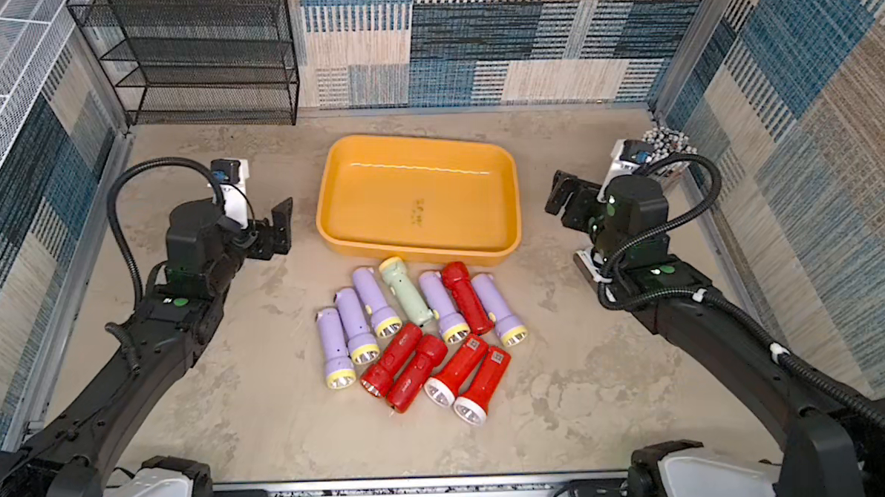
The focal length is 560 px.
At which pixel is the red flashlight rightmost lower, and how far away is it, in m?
(471, 406), 0.798 m
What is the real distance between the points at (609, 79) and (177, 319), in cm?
101.5
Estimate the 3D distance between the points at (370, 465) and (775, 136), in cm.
82.5
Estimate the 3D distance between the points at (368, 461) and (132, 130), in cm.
84.2
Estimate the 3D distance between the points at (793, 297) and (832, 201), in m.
0.178
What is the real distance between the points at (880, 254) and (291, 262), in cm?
85.1
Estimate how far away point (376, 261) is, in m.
0.961
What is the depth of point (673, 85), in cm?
119.1
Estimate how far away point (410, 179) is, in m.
1.121
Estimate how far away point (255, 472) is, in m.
0.789
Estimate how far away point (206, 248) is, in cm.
64.1
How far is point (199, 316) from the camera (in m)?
0.612
